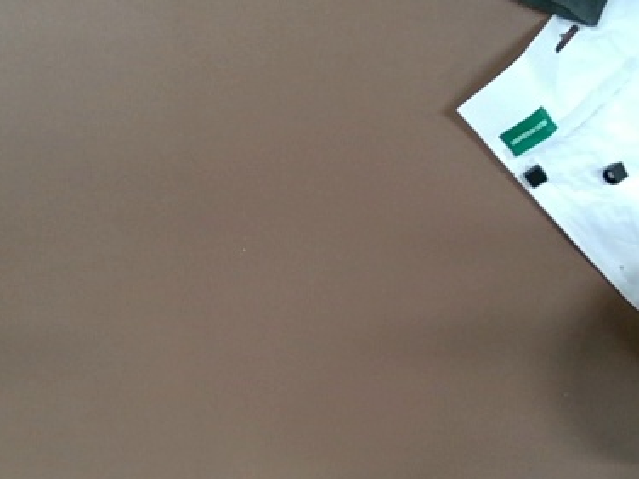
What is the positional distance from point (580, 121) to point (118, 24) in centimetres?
37.0

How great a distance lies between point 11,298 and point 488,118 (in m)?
0.425

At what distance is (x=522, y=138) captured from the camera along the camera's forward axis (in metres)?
0.532

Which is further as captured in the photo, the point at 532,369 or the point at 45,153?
the point at 532,369

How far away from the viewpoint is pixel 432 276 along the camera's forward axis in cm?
56.5

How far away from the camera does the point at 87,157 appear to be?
532 mm

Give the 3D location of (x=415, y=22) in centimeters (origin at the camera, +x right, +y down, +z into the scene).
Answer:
(7.4, -16.7, 51.6)

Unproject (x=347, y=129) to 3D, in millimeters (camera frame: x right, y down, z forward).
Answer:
(22, -87, 534)

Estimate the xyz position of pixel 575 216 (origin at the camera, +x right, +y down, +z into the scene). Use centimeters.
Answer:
(21.5, -1.9, 55.3)

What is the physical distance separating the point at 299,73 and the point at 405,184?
123 mm

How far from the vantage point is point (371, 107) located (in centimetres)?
53.0

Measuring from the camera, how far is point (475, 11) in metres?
0.515

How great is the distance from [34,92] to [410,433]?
0.434 m

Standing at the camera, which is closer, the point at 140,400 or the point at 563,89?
the point at 563,89

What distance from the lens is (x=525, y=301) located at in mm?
574

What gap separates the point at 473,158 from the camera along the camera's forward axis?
54.3 centimetres

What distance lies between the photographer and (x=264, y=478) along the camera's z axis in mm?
607

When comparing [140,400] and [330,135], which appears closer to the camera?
[330,135]

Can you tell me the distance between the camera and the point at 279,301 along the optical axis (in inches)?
22.30

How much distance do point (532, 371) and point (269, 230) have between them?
270mm

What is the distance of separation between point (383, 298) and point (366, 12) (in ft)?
0.762
